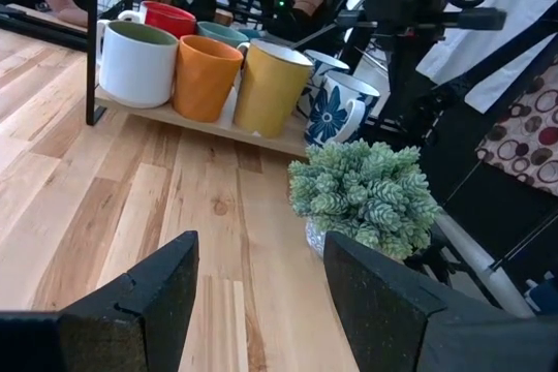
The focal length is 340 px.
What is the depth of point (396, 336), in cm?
6.8
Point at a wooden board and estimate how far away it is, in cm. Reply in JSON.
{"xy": [287, 144], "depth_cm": 51.6}
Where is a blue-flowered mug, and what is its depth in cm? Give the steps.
Pixel: (347, 97)
Endpoints: (313, 103), (362, 123)
Apparent size = √((362 − 313)² + (123 − 103)²) = 53 px
Physical size ≈ 7.7 cm
Depth = focal length × physical size / apparent size = 340 × 7.7 / 53 = 49.4 cm
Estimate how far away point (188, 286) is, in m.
0.089
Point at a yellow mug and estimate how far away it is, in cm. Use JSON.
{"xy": [278, 67], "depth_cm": 43.5}
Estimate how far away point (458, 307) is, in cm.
6.1
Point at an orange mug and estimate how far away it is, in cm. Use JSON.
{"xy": [209, 61], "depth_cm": 42.4}
